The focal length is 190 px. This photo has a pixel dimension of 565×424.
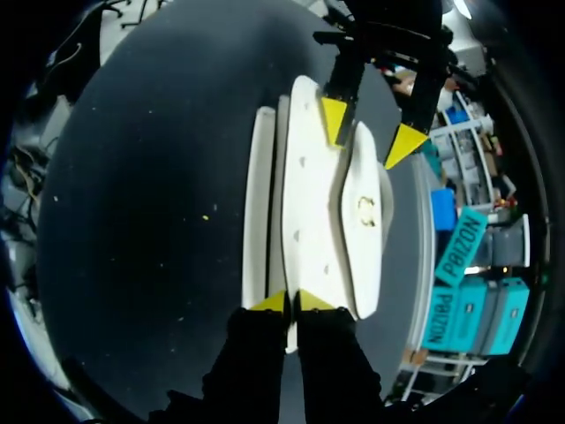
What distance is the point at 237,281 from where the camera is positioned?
0.437 ft

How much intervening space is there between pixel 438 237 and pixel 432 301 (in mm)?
318

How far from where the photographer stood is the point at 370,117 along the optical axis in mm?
317

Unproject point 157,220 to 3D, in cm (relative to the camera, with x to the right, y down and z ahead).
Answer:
(-8.9, 0.1, 10.1)

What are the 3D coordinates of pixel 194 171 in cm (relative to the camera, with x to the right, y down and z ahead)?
(-7.0, -3.4, 11.9)

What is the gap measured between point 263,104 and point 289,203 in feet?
0.40

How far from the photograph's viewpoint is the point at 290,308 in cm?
9.7

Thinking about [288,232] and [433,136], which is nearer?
[288,232]

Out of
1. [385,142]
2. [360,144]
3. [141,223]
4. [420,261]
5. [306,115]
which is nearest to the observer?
[141,223]

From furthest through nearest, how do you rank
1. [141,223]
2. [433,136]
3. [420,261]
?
[433,136] > [420,261] > [141,223]

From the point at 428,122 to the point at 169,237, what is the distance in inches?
7.89

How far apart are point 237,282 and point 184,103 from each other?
15.0 centimetres

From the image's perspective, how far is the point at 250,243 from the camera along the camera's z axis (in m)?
0.14

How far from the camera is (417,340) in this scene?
0.63 meters

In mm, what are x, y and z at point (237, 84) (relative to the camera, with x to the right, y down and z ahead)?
(-53, -133, 144)

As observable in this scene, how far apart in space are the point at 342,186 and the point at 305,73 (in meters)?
0.19

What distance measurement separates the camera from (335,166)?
0.14m

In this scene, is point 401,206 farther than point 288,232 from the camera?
Yes

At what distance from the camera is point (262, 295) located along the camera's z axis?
14.1 cm

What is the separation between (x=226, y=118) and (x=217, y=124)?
0.036ft

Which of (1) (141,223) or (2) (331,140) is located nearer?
(1) (141,223)

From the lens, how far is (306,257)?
117 millimetres

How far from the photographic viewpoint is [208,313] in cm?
11.5
